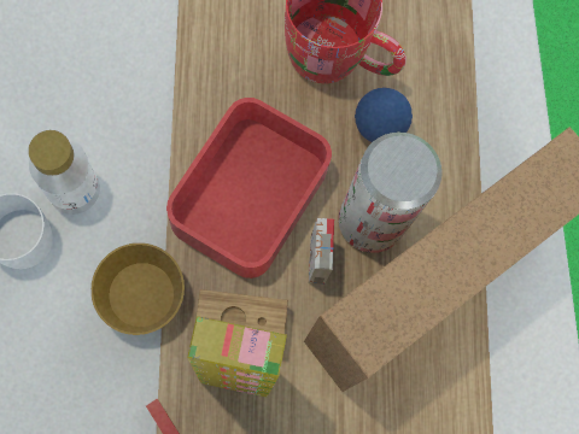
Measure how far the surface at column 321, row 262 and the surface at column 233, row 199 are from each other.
10.4 cm.
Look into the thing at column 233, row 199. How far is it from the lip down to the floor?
3.6 cm.
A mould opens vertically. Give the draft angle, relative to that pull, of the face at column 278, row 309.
90°.
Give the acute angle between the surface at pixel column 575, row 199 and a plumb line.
90°.
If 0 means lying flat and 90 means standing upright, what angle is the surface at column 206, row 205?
0°.
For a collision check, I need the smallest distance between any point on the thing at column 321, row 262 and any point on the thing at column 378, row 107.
8.2 cm.
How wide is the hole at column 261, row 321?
0.7 cm.
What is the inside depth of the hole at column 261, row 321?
0.5 cm.
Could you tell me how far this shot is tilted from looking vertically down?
16°.
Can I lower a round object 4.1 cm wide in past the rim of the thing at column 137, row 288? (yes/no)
Yes.
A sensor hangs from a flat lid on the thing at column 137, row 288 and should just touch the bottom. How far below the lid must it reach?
2.7 cm.
